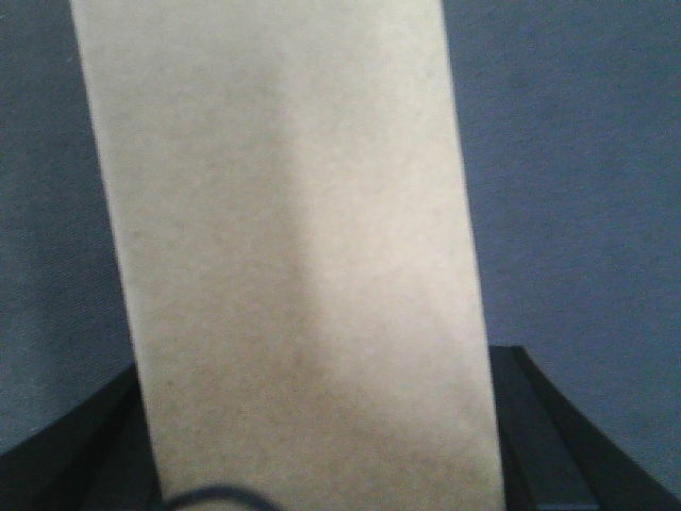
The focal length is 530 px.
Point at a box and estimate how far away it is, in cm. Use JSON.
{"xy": [299, 265], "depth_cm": 8.0}
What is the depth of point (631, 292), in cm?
31.0
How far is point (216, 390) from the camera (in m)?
0.08
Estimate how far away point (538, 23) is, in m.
0.32
